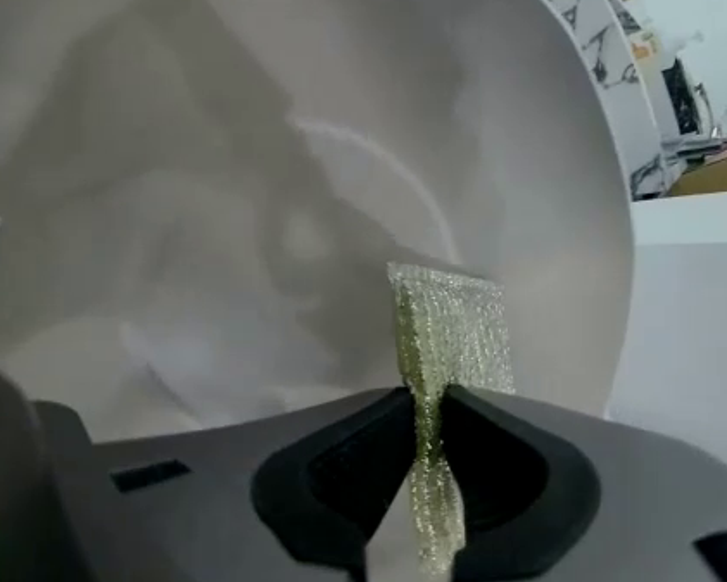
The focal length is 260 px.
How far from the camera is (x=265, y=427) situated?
7.6 centimetres

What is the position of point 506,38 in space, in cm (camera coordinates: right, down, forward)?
(5.2, -10.2, 6.6)

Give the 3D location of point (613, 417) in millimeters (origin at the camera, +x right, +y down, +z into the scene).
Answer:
(262, 152, 193)

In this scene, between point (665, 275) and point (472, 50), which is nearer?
point (472, 50)

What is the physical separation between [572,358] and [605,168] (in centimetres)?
10.5

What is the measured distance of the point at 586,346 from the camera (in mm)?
112

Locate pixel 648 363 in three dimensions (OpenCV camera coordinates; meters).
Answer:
(0.242, 0.075, 0.143)

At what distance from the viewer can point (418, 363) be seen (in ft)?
0.36

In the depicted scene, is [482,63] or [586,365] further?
[586,365]

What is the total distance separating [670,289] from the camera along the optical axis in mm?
111

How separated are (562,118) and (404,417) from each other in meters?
0.15

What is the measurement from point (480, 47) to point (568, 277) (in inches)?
4.91

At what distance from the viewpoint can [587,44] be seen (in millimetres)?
217

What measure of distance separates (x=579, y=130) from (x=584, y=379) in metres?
0.13

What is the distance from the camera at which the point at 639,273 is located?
0.13 meters

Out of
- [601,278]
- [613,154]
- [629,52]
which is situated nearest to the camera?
[613,154]

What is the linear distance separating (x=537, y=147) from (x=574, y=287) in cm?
7.9

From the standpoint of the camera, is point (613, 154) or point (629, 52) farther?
point (629, 52)

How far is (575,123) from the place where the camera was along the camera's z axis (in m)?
0.08

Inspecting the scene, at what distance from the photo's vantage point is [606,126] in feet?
0.22

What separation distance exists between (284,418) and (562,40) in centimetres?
17.3

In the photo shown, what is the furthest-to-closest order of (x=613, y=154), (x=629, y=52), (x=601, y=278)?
(x=629, y=52) → (x=601, y=278) → (x=613, y=154)

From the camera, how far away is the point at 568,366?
11.7 centimetres
